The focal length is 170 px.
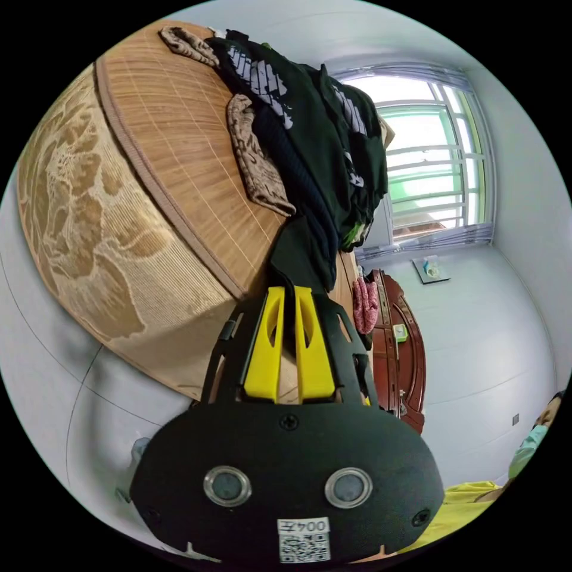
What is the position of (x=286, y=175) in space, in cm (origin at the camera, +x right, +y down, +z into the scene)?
(-0.3, -30.9, 38.8)

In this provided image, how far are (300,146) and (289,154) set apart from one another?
37 millimetres

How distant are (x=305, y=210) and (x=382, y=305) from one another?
229.3cm

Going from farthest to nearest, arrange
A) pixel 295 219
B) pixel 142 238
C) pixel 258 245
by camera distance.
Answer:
pixel 295 219
pixel 258 245
pixel 142 238

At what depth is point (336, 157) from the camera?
40.0cm

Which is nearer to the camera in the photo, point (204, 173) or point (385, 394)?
point (204, 173)

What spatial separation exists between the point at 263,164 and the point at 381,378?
2058 millimetres

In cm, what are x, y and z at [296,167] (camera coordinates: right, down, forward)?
(2.2, -32.4, 37.3)

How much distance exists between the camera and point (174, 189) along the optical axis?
14.1 cm

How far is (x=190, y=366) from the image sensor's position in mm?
210

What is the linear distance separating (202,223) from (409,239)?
3833 mm

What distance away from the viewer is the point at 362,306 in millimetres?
1363

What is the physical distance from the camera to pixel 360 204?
591 mm

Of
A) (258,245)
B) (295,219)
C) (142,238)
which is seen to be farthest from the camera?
(295,219)

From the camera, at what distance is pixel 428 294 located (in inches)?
89.31

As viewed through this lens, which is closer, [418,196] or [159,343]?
[159,343]

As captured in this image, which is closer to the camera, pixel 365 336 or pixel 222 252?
pixel 222 252

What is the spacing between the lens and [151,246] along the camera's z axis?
0.132 metres

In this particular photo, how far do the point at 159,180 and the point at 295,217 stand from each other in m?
0.370

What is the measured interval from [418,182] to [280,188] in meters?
3.361

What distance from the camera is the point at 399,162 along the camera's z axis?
6.283ft

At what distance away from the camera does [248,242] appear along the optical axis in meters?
0.257

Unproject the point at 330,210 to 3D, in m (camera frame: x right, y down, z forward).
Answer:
(0.131, -0.250, 0.480)
